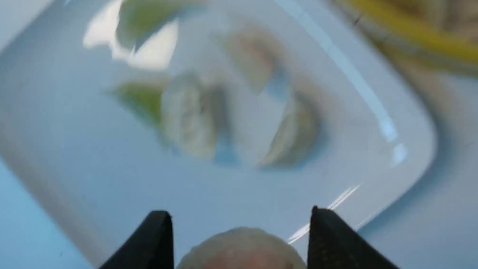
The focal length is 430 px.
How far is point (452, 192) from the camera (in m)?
0.261
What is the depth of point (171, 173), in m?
0.284
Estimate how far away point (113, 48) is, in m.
0.290
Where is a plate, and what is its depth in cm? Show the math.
Pixel: (90, 162)
Opposite edges: (69, 237), (331, 6)
Span in the image = sqrt((331 - 69)^2 + (237 - 6)^2) = 349 px
True span: about 22.7 cm
Distance from the camera = focal length * true span / span in the image = 430 * 22.7 / 349 = 28.0 cm
